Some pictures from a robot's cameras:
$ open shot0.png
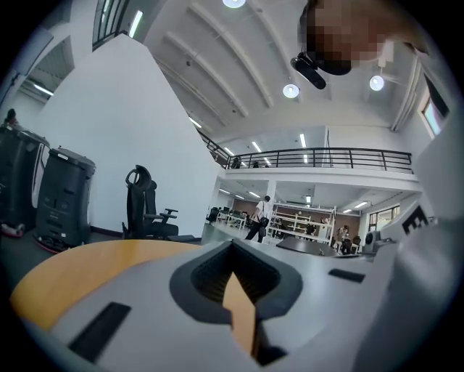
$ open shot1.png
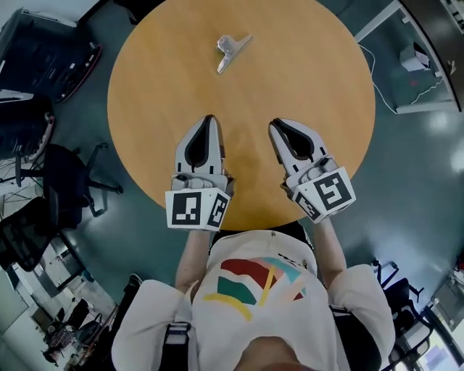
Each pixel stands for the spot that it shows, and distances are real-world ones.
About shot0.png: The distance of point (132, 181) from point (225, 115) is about 6.45 meters.
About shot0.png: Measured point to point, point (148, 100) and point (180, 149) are 1.20 meters apart.
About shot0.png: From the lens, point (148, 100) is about 1.45 meters away.
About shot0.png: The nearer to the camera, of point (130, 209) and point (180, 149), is point (130, 209).
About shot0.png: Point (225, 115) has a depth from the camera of 6.06 meters.
